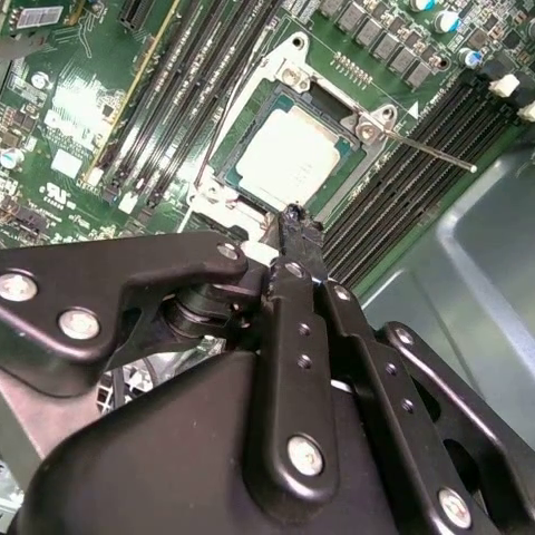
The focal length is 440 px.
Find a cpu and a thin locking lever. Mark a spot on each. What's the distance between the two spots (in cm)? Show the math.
Cpu: at (287, 155), depth ≈ 22.2 cm
Thin locking lever: at (436, 153), depth ≈ 22.6 cm
Gap in the image plane ≈ 7.7 cm
Depth gap = 22.6 − 22.2 = 0.4 cm
Distance = √(gap in the image plane² + depth gap²) = √(7.7² + 0.4²) = 7.7 cm
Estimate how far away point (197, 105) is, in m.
0.21
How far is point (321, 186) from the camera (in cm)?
23.8
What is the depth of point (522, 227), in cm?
20.2
